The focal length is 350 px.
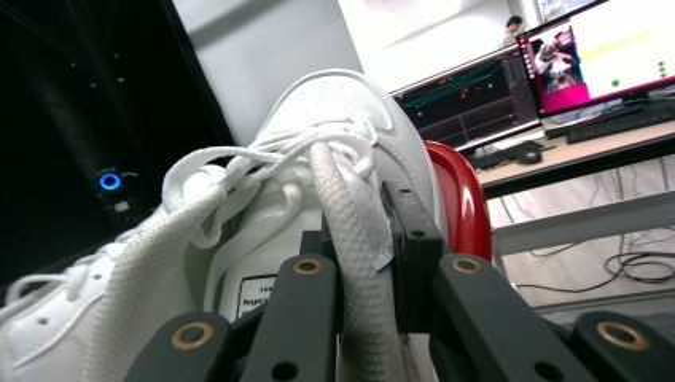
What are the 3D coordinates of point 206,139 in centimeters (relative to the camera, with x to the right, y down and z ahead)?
(-60.1, -23.6, 159.1)

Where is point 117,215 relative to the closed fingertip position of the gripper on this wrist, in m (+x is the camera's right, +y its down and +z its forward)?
(-0.827, 0.087, 1.168)

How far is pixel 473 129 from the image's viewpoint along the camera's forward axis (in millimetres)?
1512

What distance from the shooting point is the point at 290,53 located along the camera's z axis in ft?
5.348

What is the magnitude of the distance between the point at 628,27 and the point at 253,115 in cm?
155.2

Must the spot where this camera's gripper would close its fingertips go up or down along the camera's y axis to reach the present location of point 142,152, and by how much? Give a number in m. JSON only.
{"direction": "up", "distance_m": 0.164}

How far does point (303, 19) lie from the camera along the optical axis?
5.174 ft

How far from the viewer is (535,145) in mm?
1326

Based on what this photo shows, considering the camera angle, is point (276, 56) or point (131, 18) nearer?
point (131, 18)

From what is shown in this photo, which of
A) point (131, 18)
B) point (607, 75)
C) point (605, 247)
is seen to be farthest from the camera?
point (605, 247)

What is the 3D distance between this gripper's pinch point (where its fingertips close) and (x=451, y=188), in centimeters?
11.8

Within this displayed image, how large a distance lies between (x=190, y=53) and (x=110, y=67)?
36.6cm

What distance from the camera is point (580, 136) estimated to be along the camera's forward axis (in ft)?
4.038

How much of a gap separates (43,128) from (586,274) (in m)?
2.362

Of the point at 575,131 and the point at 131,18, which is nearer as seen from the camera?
the point at 575,131

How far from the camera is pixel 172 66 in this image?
4.838ft

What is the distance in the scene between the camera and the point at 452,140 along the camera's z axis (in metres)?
1.535

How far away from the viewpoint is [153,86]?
1474 mm

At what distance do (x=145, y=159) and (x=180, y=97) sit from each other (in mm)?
316

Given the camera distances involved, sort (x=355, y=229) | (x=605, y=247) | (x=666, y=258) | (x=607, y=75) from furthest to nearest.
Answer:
(x=605, y=247) > (x=666, y=258) > (x=607, y=75) > (x=355, y=229)

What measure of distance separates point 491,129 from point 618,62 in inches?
18.87

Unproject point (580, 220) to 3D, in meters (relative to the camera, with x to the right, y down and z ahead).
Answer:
(1.057, 0.130, 1.492)

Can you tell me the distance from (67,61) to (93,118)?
219 mm

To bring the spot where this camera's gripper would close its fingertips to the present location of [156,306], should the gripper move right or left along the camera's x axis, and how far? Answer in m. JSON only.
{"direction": "left", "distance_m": 0.057}

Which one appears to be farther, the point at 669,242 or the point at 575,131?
the point at 669,242

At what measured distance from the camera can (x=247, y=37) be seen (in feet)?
5.447

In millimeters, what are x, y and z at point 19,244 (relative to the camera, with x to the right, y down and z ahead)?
(-964, 164, 1046)
